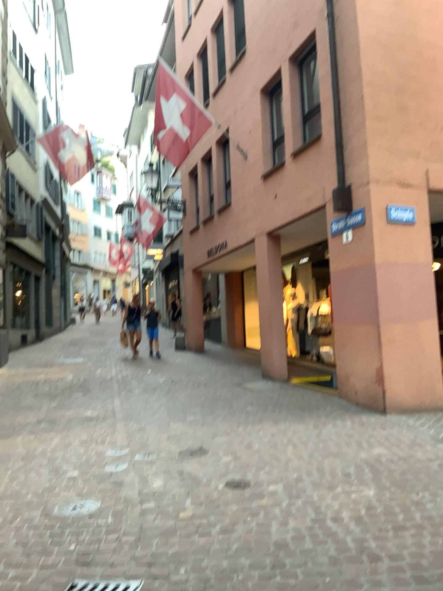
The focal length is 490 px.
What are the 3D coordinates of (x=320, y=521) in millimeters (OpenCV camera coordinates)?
(611, 1419, 3016)

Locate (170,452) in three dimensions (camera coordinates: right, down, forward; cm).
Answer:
(-44, 146, 441)

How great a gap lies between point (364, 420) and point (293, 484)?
139 cm

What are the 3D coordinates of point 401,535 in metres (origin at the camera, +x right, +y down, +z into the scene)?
(1.03, 1.40, 2.82)

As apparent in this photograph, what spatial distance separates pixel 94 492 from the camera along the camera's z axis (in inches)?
148

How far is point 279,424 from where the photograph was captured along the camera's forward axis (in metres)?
4.84

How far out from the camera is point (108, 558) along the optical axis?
2641 millimetres

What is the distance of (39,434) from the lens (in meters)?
4.88

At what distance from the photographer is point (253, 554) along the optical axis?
2.65 meters

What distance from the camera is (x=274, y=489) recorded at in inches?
142

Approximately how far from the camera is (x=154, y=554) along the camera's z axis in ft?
8.83

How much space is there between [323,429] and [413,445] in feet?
2.73

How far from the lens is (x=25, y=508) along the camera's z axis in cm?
338

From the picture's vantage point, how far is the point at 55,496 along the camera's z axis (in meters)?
3.63
